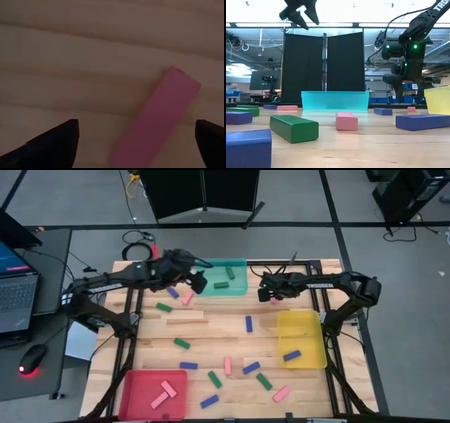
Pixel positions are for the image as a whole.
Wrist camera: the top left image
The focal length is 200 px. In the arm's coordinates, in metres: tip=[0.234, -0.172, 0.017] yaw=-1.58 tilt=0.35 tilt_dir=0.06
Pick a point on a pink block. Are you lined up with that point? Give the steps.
Pink block: at (157, 129)
Where the gripper would land: (136, 118)
Offset right in the image ≈ 0.015 m
Offset up in the image ≈ -0.008 m
Image right, in the arm's axes = (cos(yaw), sin(yaw)) = (cos(-1.58), sin(-1.58)) = (-0.009, -1.000)
Image up, in the arm's axes = (-sin(yaw), cos(yaw)) = (1.000, -0.009)
Move = offset right * image right + offset up * image up = 0.015 * (-0.009, -1.000) + (-0.008) * (1.000, -0.009) = (-0.008, -0.015) m
New position = tip + move = (0.234, -0.172) + (-0.008, -0.015) = (0.226, -0.187) m
Length of the move = sqrt((-0.008)^2 + (-0.015)^2) = 0.017 m
Lined up (within 0.02 m)? 0.017 < 0.02, so yes
